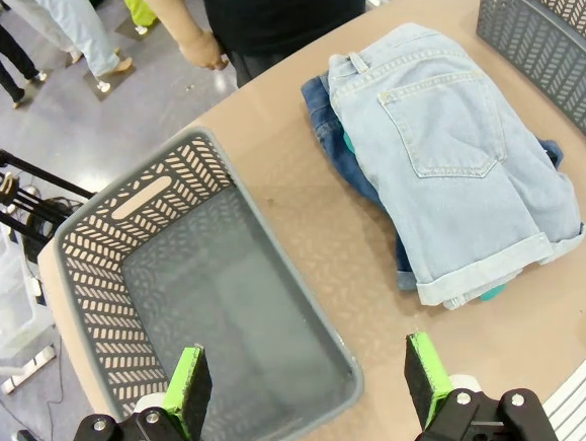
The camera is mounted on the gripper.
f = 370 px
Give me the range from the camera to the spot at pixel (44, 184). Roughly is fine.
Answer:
around 171 cm
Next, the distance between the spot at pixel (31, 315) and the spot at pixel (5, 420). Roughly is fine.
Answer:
around 68 cm
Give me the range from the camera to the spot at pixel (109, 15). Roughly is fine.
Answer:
around 213 cm
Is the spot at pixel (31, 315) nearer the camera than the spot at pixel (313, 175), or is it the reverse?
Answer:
the spot at pixel (313, 175)
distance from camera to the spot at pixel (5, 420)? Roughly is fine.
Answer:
around 131 cm
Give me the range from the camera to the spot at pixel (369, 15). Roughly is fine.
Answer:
around 53 cm
